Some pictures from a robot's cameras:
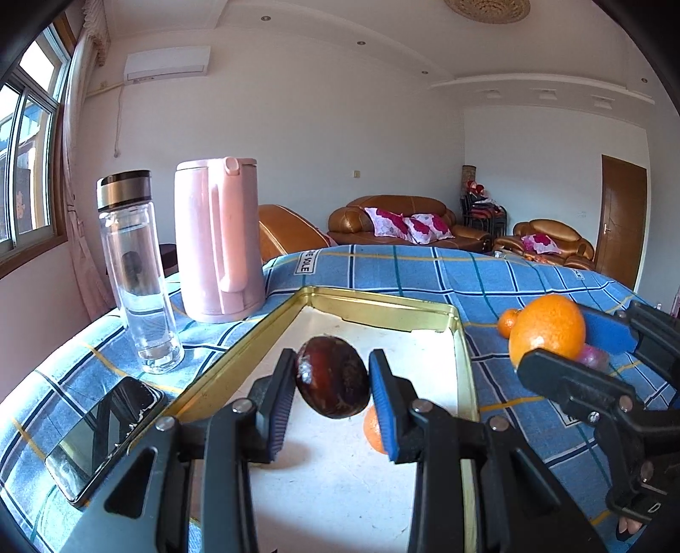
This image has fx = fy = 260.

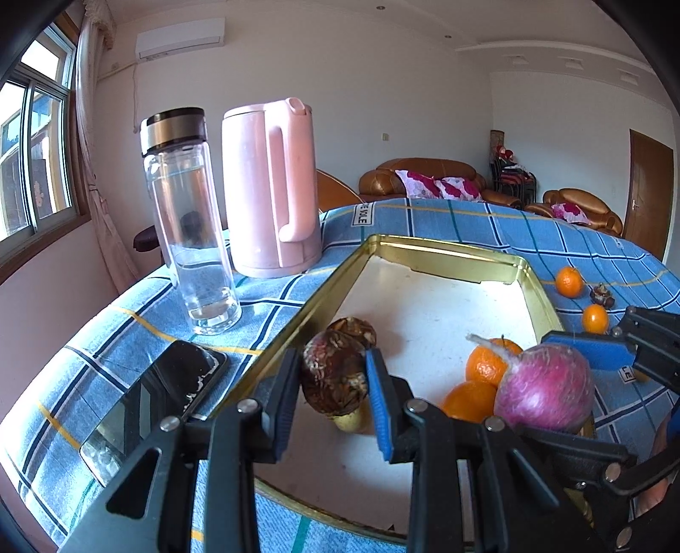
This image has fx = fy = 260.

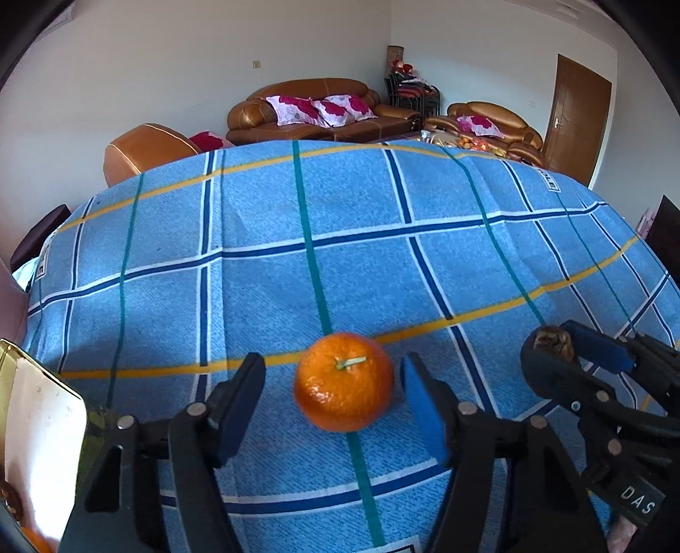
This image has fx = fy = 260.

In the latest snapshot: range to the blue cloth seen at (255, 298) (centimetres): 15.7
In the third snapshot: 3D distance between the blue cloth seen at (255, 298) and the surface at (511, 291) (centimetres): 18.6
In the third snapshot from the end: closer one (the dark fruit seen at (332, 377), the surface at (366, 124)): dark fruit seen at (332, 377)
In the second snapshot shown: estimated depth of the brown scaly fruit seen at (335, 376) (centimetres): 10.7
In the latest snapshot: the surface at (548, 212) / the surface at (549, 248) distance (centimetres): 5.7
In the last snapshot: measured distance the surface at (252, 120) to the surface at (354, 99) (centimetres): 117.7
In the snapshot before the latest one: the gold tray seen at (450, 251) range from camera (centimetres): 28.2
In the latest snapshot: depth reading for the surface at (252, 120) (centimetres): 178.5
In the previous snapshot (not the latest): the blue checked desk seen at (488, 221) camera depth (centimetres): 38.5
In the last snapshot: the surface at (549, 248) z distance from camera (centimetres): 18.7
